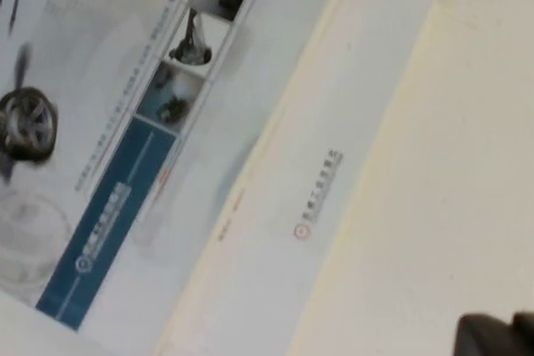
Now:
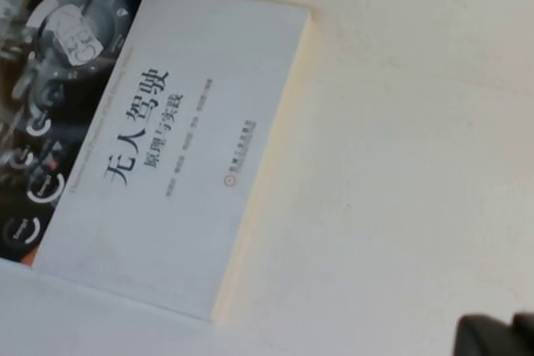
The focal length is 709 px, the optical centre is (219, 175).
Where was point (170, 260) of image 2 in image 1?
[219, 328]
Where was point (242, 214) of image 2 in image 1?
[314, 281]
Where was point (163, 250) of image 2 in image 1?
[211, 315]
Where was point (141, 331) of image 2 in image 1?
out of view
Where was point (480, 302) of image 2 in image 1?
out of view
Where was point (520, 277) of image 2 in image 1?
out of view
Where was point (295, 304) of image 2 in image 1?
out of view
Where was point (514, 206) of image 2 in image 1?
out of view
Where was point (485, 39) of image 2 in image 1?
out of view
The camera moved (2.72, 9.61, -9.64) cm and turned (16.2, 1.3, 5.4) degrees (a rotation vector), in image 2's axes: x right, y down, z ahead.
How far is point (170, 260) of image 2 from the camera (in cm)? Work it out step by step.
Same point in image 1: (219, 328)
Lens distortion: small
Corrected for the turn = (219, 328) rotated by (-16.2, -1.3, -5.4) degrees = (228, 558)
Parallax in y = 558 - 260 = 298 px
Pixels from centre = 558 - 175 = 383 px
Depth = (focal length × move down - pixels from centre × move ahead) / parallax = (709 × 9.61 - 383 × (-9.64)) / 298 = (6813.49 - (-3692.12)) / 298 = 10505.61 / 298 = 35.3 cm
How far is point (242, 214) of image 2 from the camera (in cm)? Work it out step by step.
Same point in image 1: (314, 281)
Lens distortion: small
Corrected for the turn = (314, 281) rotated by (-16.2, -1.3, -5.4) degrees = (325, 490)
Parallax in y = 490 - 214 = 276 px
Pixels from centre = 490 - 175 = 315 px
Depth = (focal length × move down - pixels from centre × move ahead) / parallax = (709 × 9.61 - 315 × (-9.64)) / 276 = (6813.49 - (-3036.6)) / 276 = 9850.09 / 276 = 35.7 cm
